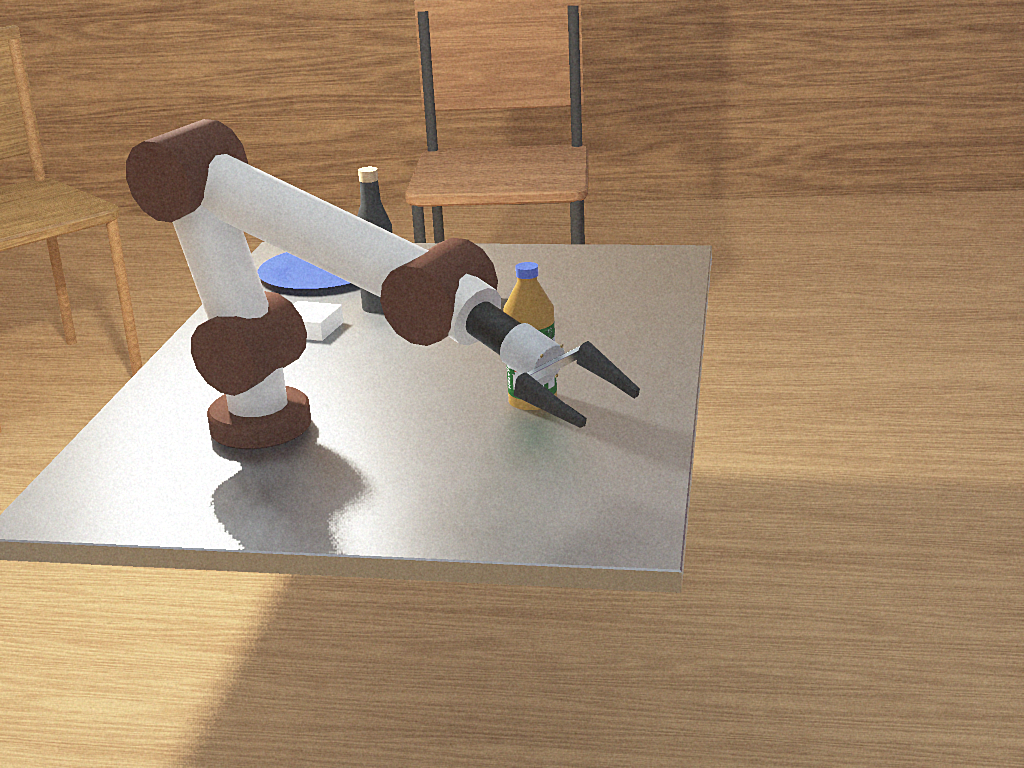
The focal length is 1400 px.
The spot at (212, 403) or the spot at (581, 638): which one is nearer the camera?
the spot at (212, 403)
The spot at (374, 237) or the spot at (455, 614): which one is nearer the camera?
the spot at (374, 237)
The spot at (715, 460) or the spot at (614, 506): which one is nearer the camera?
the spot at (614, 506)
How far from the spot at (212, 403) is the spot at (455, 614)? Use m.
~0.81 m
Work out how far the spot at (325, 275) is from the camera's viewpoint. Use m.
~2.43 m
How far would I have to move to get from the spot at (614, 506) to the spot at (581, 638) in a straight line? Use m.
~0.85 m
